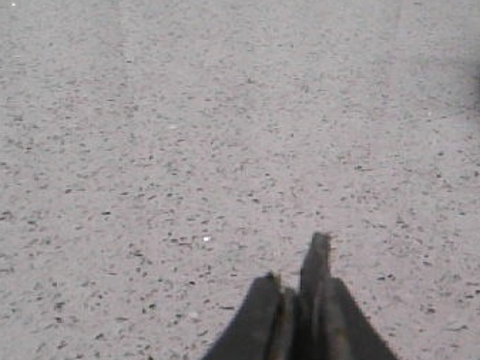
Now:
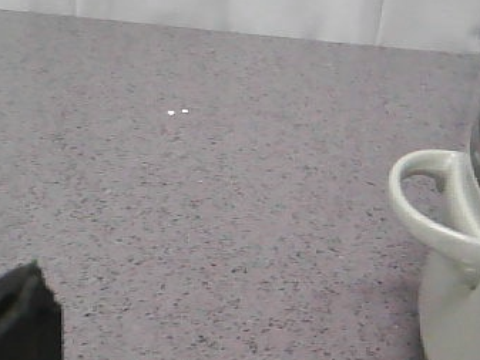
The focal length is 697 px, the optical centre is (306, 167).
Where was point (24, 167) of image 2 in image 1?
out of view
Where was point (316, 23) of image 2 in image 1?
out of view
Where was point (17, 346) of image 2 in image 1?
on the gripper
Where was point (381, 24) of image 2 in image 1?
out of view
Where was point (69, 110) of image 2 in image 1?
out of view
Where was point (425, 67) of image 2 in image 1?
out of view
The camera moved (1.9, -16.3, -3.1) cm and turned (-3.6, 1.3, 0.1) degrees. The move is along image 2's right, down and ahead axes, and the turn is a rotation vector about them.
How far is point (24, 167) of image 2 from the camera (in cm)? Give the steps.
Same point in image 1: out of view, so can't triangulate
Estimated depth: about 51.6 cm
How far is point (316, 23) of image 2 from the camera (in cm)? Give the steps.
Same point in image 1: out of view, so can't triangulate
Estimated depth: about 75.3 cm
